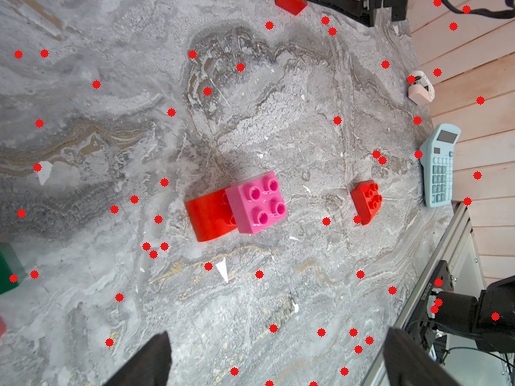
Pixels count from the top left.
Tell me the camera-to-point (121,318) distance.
6.8 inches
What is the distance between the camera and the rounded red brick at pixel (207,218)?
7.6 inches
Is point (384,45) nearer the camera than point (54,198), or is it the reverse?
Point (54,198)
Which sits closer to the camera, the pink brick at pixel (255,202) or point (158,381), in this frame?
Point (158,381)
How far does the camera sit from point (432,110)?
22.7 inches
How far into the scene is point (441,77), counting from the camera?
21.2 inches
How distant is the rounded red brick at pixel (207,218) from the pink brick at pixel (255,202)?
1.7 inches
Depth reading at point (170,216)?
7.7 inches
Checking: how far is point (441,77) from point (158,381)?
27.5 inches
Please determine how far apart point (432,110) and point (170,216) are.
25.2 inches
